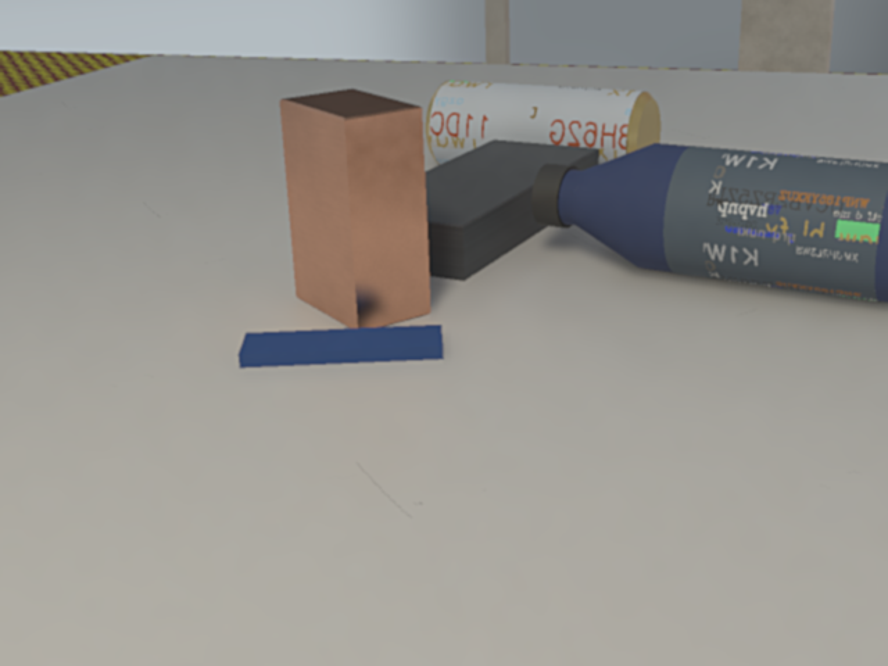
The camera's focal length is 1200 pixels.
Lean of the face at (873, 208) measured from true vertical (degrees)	35 degrees
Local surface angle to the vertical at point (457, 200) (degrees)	90 degrees
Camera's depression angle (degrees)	22 degrees
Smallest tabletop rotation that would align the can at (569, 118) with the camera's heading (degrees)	62 degrees
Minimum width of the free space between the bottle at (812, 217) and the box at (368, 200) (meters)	0.078 metres
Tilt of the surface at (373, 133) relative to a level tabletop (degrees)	90 degrees
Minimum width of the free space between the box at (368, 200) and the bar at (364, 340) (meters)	0.007 metres
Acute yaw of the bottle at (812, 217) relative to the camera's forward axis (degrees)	59 degrees
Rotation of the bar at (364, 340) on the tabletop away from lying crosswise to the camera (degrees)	2 degrees
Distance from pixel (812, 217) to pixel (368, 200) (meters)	0.181 metres
